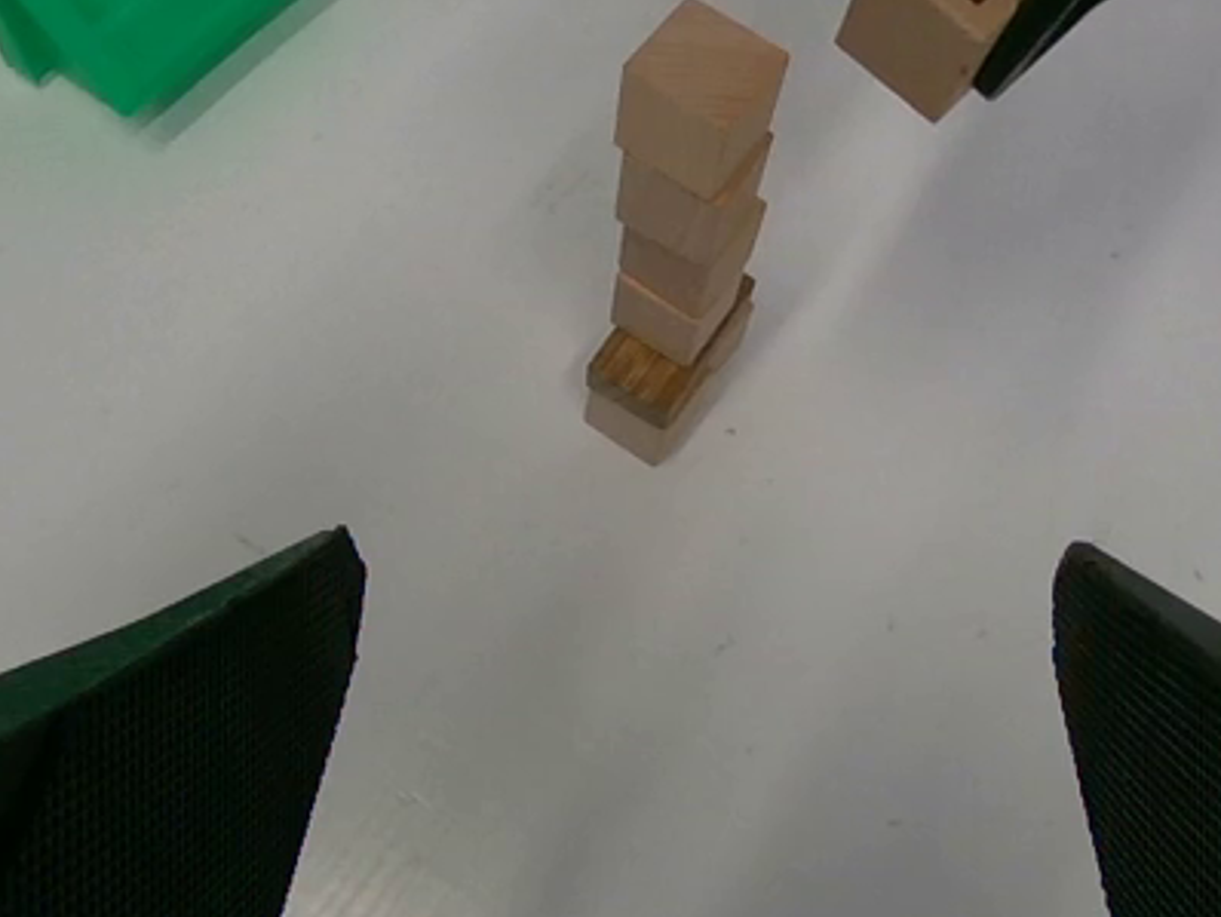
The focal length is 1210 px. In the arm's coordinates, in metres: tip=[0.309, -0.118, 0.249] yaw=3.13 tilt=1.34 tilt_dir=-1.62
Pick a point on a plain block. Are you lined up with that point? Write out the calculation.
Plain block: pixel (694, 225)
Spot straight below the gripper: (604, 824)
Offset right in the image ≈ 0.009 m
Offset up in the image ≈ 0.134 m
Image right, in the arm's axes = (cos(yaw), sin(yaw)) = (cos(3.13), sin(3.13)) = (-1.000, 0.012)
Image up, in the arm's axes = (-sin(yaw), cos(yaw)) = (-0.012, -1.000)
Move = offset right · image right + offset up · image up = 0.009 · (-1.000, 0.012) + 0.134 · (-0.012, -1.000) = (-0.011, -0.134) m
Goal = tip + move = (0.309, -0.118) + (-0.011, -0.134) = (0.298, -0.252) m
Distance to move = √((-0.011)² + (-0.134)²) = 0.134 m
Lined up (within 0.02 m)? 0.134 ≥ 0.02, so no
